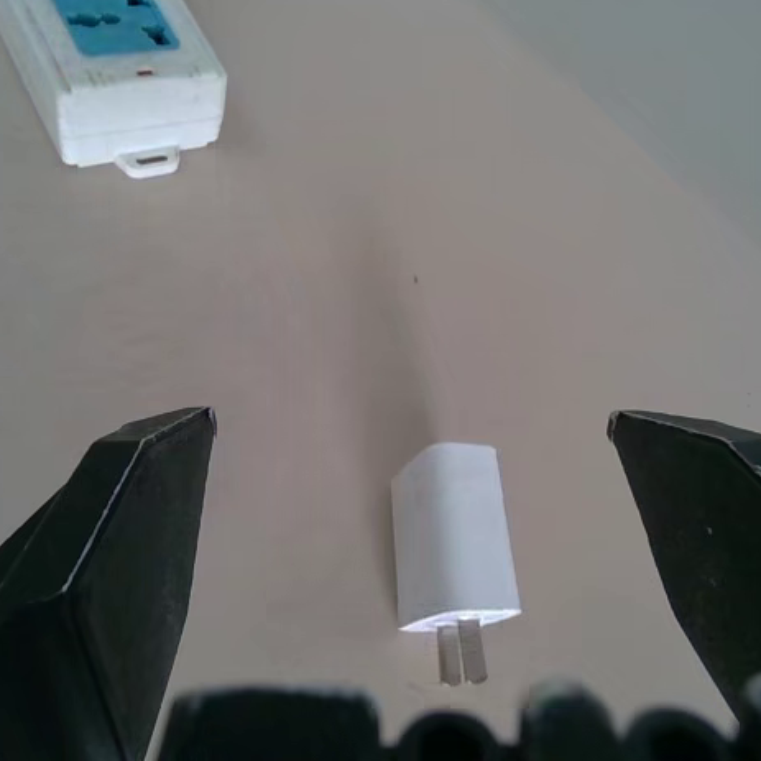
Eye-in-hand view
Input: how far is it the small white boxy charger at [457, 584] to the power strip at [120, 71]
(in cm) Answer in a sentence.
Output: Taking depth into account, the small white boxy charger at [457, 584] and the power strip at [120, 71] are 19.3 centimeters apart.
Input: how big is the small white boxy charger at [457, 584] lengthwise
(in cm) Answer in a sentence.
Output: From one end to the other, the small white boxy charger at [457, 584] is roughly 7.2 centimeters.
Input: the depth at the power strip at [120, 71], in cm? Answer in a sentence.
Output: From the lens, the power strip at [120, 71] is about 21.4 centimeters away.
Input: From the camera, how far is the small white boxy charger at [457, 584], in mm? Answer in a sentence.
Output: From where the picture was taken, the small white boxy charger at [457, 584] is about 176 millimeters away.
